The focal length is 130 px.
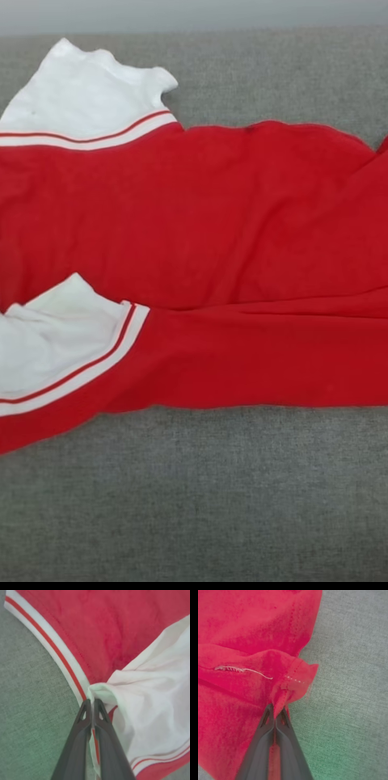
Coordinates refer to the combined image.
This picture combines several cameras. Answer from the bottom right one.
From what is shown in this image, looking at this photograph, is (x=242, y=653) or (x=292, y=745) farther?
(x=242, y=653)

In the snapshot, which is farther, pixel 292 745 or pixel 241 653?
pixel 241 653

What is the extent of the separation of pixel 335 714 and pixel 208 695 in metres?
0.10

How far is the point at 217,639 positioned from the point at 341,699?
11.8cm

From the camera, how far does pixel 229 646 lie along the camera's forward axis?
4.22 inches

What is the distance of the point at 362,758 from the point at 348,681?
60 millimetres

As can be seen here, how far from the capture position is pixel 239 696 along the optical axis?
0.10 meters

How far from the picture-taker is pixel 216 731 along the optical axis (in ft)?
0.32

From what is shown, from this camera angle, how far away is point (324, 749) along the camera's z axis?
105 millimetres

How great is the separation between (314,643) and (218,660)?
3.26 inches

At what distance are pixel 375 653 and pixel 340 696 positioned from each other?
1.92 inches

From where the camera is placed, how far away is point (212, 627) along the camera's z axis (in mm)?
112

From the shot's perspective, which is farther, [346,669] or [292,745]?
[346,669]

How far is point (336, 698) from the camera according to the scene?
11.0 cm

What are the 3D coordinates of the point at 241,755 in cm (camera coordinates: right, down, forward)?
(-4.0, 5.6, 9.7)

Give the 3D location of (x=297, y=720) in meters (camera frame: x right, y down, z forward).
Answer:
(0.003, 0.028, 0.105)

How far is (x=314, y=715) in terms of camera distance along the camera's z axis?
0.11m

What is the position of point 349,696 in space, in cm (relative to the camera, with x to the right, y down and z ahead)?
(4.4, 1.0, 11.1)

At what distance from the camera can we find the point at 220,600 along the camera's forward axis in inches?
4.57

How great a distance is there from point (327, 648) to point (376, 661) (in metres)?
0.04

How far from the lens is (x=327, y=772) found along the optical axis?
10.4 centimetres
